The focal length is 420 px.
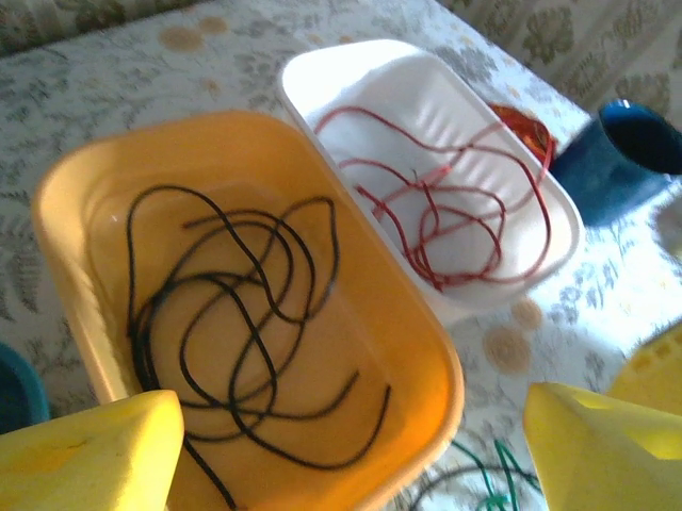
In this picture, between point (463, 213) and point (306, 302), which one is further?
point (463, 213)

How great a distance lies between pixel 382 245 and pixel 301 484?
0.144m

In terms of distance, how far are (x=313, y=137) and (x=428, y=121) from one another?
16.1 centimetres

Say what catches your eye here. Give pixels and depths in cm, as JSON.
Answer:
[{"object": "blue cup", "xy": [618, 149], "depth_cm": 32.8}]

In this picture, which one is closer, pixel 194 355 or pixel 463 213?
pixel 194 355

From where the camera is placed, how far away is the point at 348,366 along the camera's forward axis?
0.272 m

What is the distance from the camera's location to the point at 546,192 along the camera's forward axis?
0.322m

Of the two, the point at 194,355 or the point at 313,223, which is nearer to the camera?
the point at 194,355

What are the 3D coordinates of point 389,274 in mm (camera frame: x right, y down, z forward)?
(26, 11, 244)

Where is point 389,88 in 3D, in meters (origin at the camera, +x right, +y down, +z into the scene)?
(0.043, -0.159, 0.394)

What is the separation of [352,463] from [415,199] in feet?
0.700

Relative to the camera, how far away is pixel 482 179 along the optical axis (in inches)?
14.44

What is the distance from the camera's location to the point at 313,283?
0.294 metres

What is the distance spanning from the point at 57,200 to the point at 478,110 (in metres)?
0.310

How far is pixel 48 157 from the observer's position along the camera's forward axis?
300 millimetres

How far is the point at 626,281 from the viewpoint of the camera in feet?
1.233

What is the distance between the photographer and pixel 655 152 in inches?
14.59

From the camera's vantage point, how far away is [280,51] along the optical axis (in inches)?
16.61
